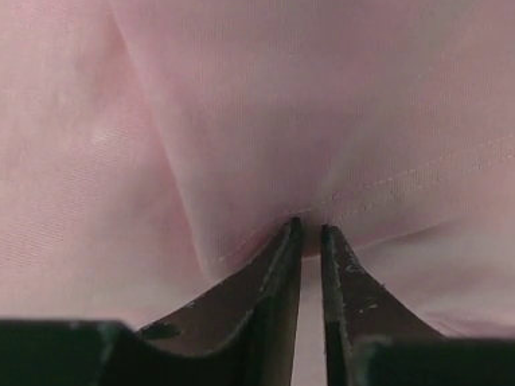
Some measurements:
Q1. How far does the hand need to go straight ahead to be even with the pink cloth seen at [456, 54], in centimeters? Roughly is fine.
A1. about 3 centimeters

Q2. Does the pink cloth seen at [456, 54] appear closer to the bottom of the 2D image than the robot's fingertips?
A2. no

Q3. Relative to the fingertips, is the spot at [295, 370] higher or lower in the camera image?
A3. lower

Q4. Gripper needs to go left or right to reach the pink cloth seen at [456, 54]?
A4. right

